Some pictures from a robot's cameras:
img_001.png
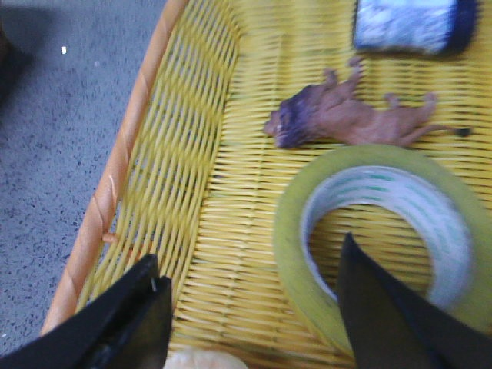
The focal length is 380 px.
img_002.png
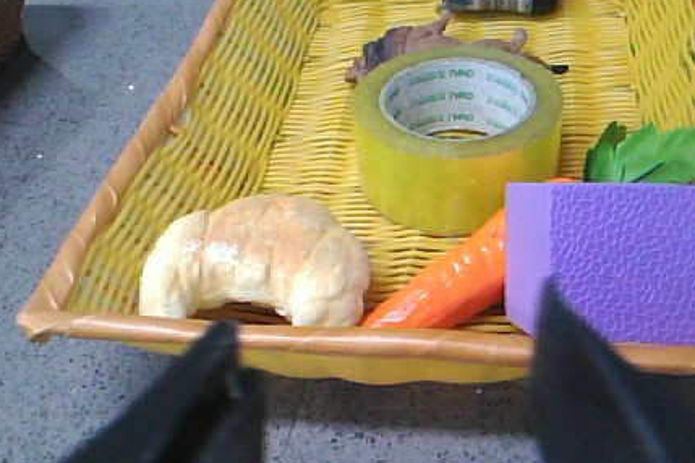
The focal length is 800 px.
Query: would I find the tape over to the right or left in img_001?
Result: right
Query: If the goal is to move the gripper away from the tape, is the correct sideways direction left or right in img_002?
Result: left
